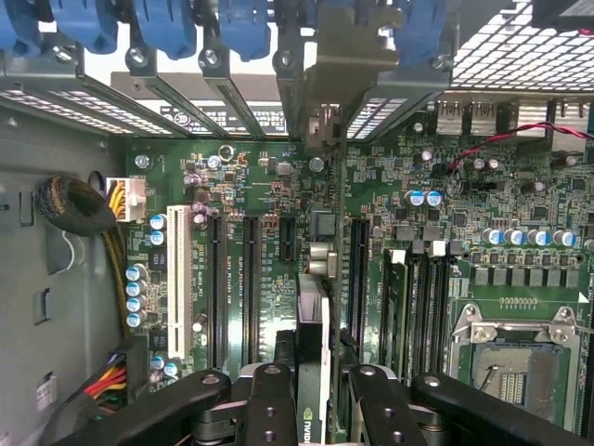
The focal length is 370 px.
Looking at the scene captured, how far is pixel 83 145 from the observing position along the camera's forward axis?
181 mm

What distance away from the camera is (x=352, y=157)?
0.208 m

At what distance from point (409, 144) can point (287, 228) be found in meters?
0.084

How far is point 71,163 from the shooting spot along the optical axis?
17.2 cm

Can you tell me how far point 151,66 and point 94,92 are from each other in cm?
2.9

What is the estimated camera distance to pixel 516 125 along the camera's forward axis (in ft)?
0.587

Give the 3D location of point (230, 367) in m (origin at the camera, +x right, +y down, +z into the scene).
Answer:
(-0.039, 0.083, 0.216)

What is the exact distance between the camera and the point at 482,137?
7.63 inches

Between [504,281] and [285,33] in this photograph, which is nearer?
[285,33]

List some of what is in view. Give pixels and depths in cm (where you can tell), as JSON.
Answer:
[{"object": "green motherboard", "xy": [464, 205], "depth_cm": 20.8}, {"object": "gpu", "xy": [313, 329]}]

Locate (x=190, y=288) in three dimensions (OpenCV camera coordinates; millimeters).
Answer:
(-61, 35, 211)

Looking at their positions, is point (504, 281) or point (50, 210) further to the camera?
point (504, 281)

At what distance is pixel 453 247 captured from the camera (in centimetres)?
19.2

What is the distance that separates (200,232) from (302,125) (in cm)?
8.9

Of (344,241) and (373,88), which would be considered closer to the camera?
(373,88)

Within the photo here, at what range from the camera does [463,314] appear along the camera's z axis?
0.699 ft

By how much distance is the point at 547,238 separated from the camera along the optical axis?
206 mm

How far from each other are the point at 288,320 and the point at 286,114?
12.1 cm
